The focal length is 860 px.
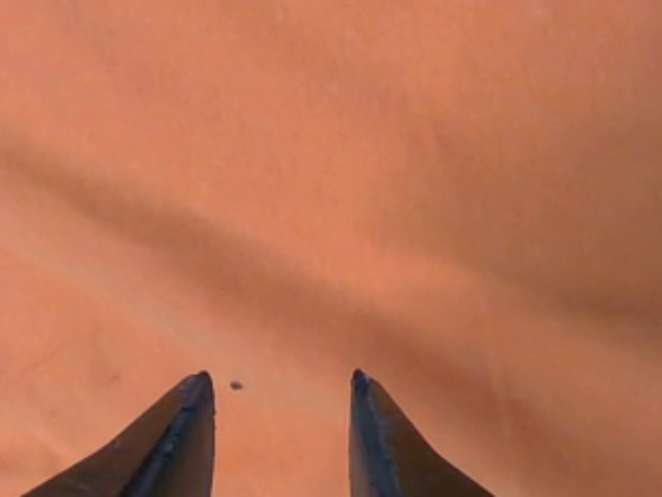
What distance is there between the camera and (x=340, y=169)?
0.184m

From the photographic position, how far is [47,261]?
0.222 meters

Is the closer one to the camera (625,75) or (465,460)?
(625,75)

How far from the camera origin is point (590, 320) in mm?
176

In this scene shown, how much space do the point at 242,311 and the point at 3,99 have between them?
0.256 feet

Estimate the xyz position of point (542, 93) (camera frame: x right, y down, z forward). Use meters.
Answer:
(0.039, -0.029, 0.164)

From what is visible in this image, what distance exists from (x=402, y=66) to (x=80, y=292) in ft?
0.345

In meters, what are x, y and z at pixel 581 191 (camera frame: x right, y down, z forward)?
(0.048, -0.011, 0.167)

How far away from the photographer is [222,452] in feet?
0.737

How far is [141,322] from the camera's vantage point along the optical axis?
8.61 inches

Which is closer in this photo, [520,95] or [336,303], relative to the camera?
[520,95]

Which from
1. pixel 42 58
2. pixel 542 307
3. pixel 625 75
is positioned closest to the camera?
pixel 625 75

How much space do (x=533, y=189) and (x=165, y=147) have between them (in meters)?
0.083

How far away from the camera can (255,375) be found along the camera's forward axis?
0.694 ft

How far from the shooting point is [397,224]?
18.4 cm

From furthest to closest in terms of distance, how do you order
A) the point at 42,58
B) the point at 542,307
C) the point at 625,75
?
the point at 42,58 > the point at 542,307 > the point at 625,75

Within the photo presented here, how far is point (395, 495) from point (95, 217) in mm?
141

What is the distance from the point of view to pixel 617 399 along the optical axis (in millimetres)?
180

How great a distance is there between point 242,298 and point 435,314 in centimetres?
4.7

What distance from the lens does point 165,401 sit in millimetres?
131

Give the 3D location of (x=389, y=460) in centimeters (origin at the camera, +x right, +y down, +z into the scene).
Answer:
(0.7, 2.6, 10.3)
